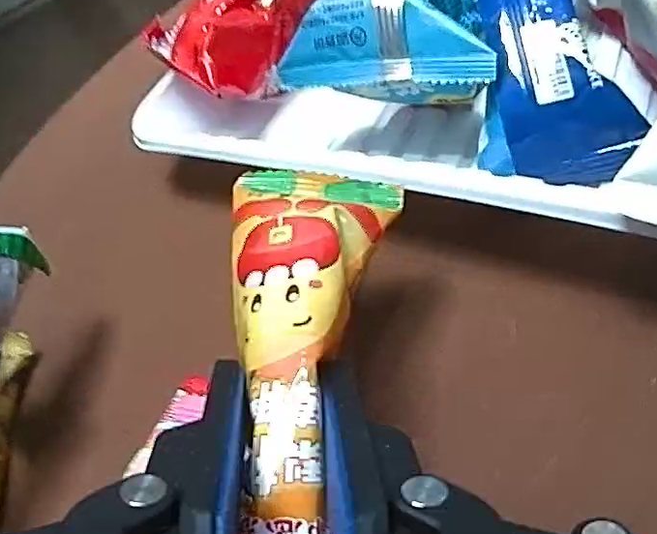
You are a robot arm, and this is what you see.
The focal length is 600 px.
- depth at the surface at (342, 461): 8.8 centimeters.
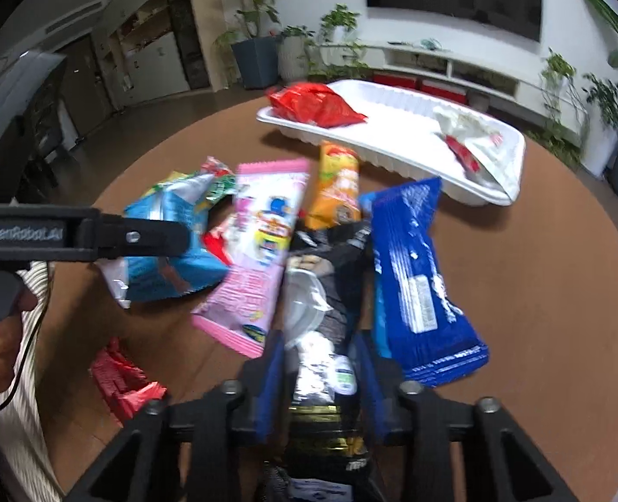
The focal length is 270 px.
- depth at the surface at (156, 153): 33.0 centimeters.
